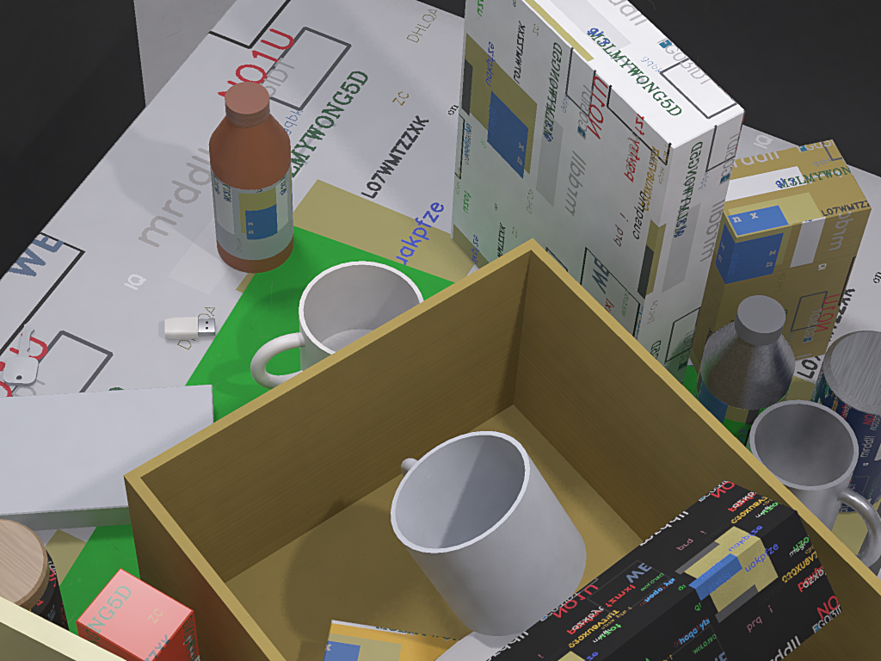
From the camera, how far is the USB stick seen at (188, 328)?

roughly 1.39 meters

Estimate the camera's range to the box seen at (594, 157).

roughly 1.22 meters

Please report the distance between the lens and the bottle seen at (251, 182).

roughly 1.36 meters

In this picture, how far from the camera is the key seen at (22, 362)?

roughly 1.37 meters

Checking: how far is the surface at (477, 48) from my camera right now?

roughly 1.29 meters

how far away is the box seen at (594, 157) from the key seen at (22, 362)

roughly 0.43 meters

Can you tell how far the surface at (361, 342) is from the camera?

roughly 1.19 meters

Tell me the distance from the viewpoint to the surface at (611, 556).

roughly 1.30 meters

